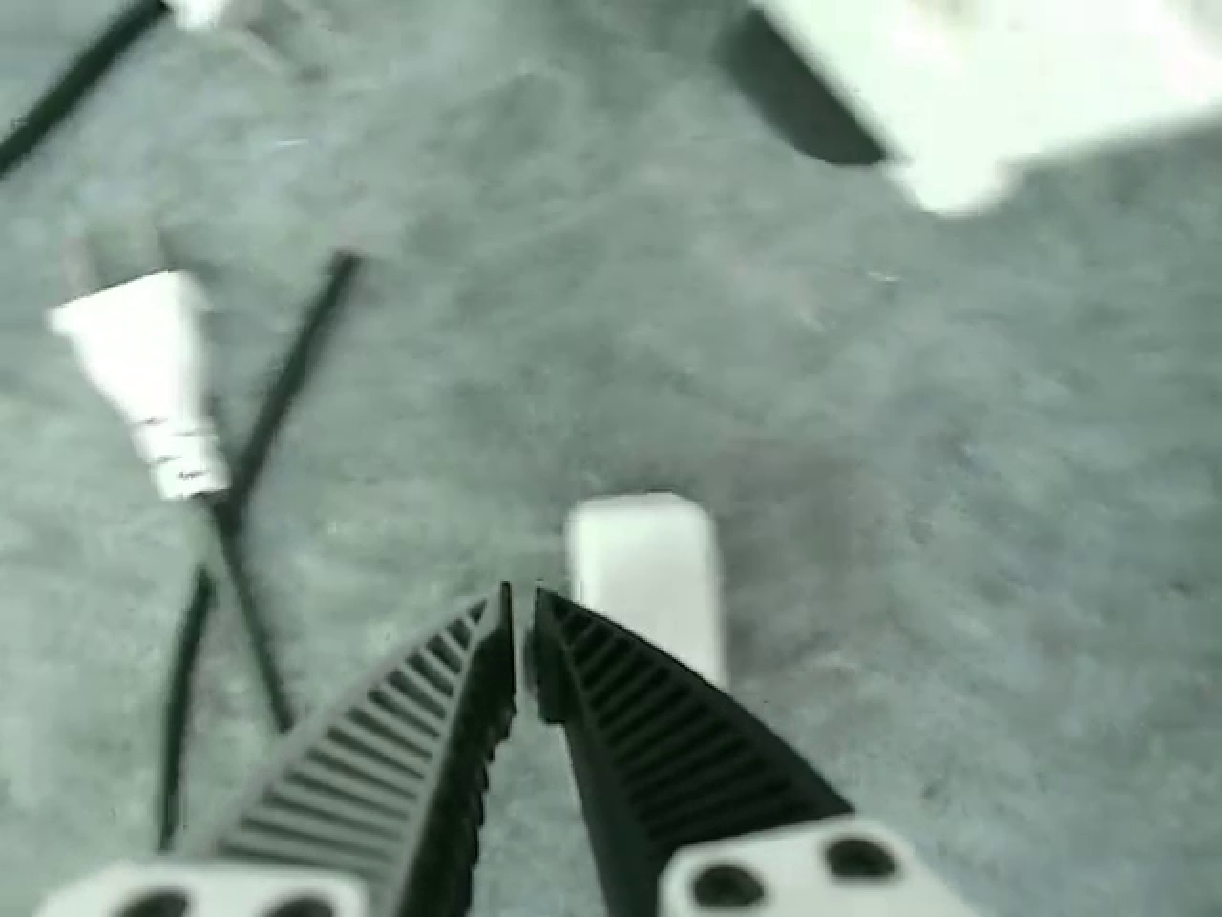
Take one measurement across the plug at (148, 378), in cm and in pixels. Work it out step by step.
Actual size ≈ 4.0 cm
Edges: (120, 286), (185, 498)
Size in the image = sqrt((185 - 120)^2 + (498 - 286)^2) = 222 px
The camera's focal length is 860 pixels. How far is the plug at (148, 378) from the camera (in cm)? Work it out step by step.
Distance = focal length * actual size / size in the image = 860 * 4.0 / 222 = 15.5 cm
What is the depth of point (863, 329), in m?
0.17
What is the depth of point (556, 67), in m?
0.17
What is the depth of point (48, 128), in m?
0.17
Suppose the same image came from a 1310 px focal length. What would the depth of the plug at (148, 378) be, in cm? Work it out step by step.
Distance = focal length * actual size / size in the image = 1310 * 4.0 / 222 = 23.6 cm
